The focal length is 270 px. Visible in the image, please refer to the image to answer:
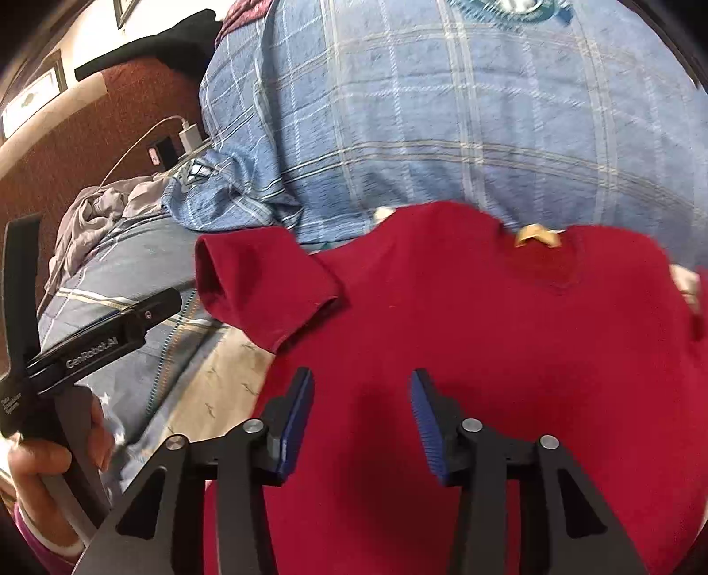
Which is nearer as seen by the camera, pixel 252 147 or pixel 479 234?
pixel 479 234

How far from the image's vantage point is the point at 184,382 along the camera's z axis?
9.45 inches

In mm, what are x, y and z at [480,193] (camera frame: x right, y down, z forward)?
(126, -114, 248)

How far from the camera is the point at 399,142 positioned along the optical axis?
25.8cm

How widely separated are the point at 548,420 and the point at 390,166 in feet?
0.92

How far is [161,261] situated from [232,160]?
18.7cm

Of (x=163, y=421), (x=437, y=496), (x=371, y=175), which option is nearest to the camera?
(x=437, y=496)

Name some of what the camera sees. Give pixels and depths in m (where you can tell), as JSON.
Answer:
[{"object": "red headboard", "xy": [111, 146]}, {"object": "blue plaid quilt", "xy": [442, 111], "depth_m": 0.223}, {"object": "small red T-shirt", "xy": [465, 318], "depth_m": 0.163}]

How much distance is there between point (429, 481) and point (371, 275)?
15.0cm

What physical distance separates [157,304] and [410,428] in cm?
17.4

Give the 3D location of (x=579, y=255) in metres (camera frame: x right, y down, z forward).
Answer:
(0.195, -0.042, 0.179)

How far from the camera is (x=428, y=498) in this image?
108mm

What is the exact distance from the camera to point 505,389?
129 millimetres

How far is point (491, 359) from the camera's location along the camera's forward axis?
0.14 meters

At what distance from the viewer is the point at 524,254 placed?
0.679ft

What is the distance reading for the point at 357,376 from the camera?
0.17 m

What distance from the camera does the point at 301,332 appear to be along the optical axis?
0.21 metres

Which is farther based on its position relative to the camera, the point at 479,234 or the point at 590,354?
the point at 479,234
